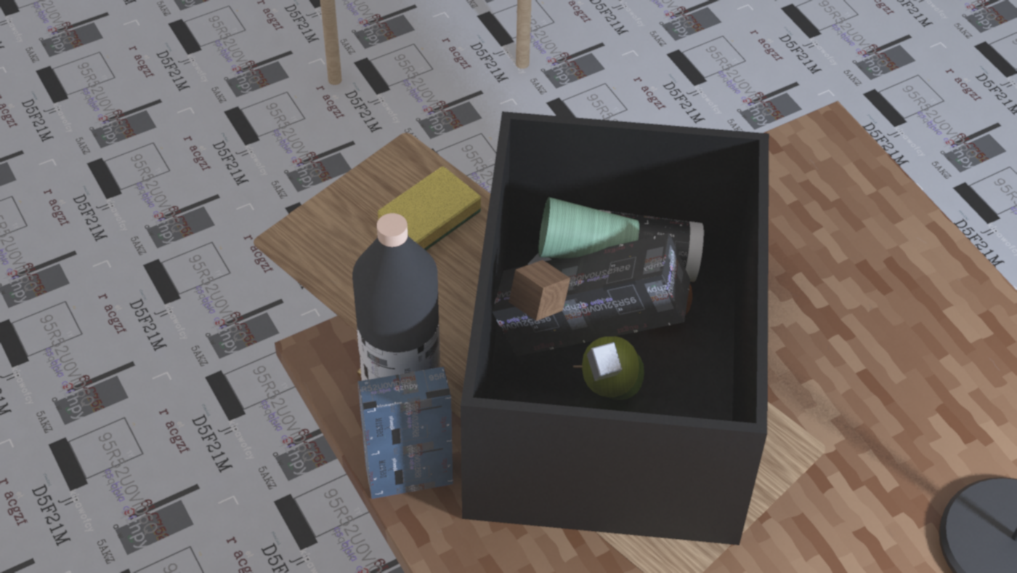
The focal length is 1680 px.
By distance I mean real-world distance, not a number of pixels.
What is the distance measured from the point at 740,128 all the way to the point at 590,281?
1.569 m

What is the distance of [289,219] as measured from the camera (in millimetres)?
2072

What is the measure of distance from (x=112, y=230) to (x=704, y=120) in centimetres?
116.2

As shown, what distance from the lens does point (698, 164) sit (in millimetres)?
1909

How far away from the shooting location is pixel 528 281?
5.825ft

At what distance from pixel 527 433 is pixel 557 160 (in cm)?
39.0

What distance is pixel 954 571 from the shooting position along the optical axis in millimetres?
1776

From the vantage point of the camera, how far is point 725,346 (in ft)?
6.430

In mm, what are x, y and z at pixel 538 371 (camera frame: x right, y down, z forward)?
(35, 98, 1934)

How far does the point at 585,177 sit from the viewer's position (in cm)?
194.6

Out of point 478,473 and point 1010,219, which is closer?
point 478,473

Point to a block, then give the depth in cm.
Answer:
(539, 290), 176.7 cm

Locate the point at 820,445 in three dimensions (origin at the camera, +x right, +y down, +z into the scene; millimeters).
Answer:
(350, 178, 1882)

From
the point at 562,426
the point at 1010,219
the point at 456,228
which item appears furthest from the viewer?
the point at 1010,219

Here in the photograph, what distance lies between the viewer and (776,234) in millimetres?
2071

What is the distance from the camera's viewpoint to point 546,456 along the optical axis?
1.700 metres

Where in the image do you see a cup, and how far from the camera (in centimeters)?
(581, 230), 183.4 centimeters

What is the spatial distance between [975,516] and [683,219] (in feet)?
1.562

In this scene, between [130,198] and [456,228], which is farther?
[130,198]
